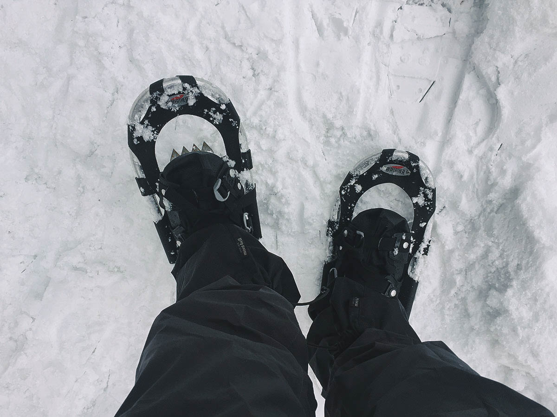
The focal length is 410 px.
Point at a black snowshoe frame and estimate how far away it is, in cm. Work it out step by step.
Location: (164, 111)
Edge pixels: (174, 262), (178, 77)
Span in pixels = sqrt((178 - 174)^2 + (262 - 77)^2) = 185 px
Actual span ≈ 32.7 cm
Depth = focal length * actual span / span in pixels = 410 * 32.7 / 185 = 72.5 cm
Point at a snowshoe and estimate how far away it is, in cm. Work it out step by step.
Location: (194, 169)
Edge pixels: (167, 78), (208, 220)
Span in pixels = sqrt((208 - 167)^2 + (220 - 78)^2) = 148 px
Actual span ≈ 26.2 cm
Depth = focal length * actual span / span in pixels = 410 * 26.2 / 148 = 72.6 cm
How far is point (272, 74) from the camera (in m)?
0.746
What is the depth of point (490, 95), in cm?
73.3
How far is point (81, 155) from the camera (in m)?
0.762
